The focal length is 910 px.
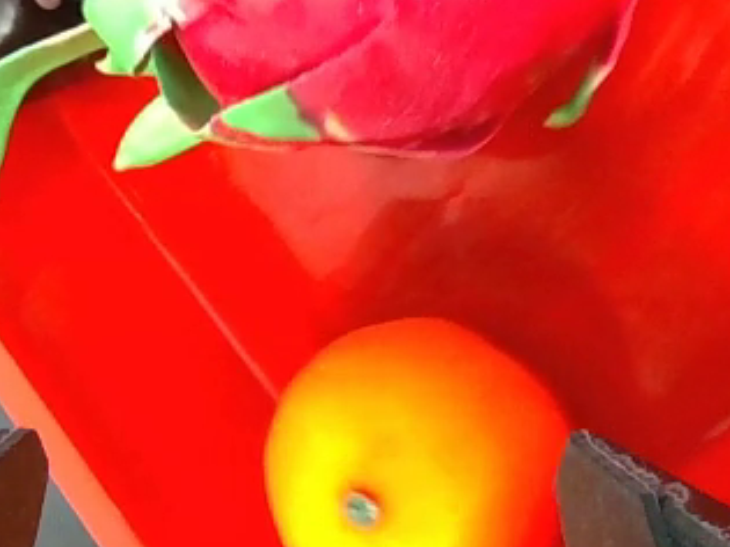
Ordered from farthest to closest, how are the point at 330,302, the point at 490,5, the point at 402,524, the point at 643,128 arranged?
the point at 330,302
the point at 643,128
the point at 402,524
the point at 490,5

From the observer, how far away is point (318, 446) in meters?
0.202

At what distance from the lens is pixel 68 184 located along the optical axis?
0.278 metres

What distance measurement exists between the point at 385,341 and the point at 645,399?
6.7cm

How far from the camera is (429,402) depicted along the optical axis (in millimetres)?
198

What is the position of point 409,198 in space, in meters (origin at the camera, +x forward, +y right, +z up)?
(0.248, 0.011, 0.020)

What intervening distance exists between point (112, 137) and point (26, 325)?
0.083 m

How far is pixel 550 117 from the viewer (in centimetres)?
22.1

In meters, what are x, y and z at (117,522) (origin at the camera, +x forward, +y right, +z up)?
(0.209, -0.059, -0.059)

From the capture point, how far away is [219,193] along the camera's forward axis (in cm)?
27.6

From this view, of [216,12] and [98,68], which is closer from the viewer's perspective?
[216,12]

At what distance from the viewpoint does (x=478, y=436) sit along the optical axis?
0.643 ft

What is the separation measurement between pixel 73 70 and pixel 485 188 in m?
0.136

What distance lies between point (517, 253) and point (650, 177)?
37 mm

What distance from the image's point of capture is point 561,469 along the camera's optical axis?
153mm

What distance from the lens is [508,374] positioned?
0.687 feet

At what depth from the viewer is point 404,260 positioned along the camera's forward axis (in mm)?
250

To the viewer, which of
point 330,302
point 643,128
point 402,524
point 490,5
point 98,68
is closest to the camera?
point 490,5

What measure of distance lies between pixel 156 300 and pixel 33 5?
0.087 m

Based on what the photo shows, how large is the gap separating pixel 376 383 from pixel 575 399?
0.060 meters

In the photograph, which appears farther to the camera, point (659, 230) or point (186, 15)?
point (659, 230)

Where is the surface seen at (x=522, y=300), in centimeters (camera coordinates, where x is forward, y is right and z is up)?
(23.6, 4.0, -0.7)

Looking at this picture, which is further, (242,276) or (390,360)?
(242,276)
